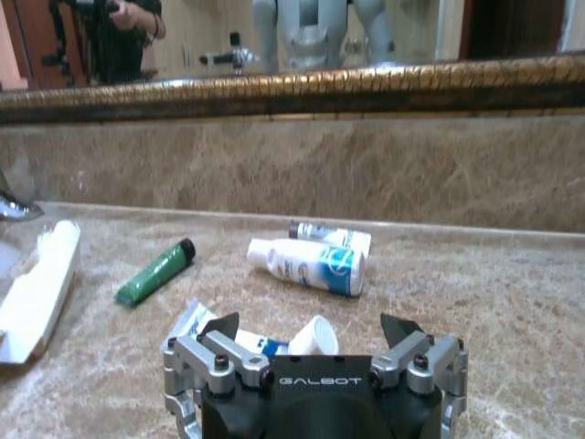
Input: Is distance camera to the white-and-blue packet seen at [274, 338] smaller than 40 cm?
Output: yes
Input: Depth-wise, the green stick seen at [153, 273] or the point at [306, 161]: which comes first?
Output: green stick seen at [153, 273]
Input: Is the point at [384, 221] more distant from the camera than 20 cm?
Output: yes
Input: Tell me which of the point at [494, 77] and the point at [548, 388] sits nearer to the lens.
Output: point at [548, 388]
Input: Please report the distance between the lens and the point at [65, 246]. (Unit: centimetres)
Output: 35
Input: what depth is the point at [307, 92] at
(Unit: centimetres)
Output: 45
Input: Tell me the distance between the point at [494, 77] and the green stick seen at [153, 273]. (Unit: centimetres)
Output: 47
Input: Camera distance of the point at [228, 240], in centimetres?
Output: 46
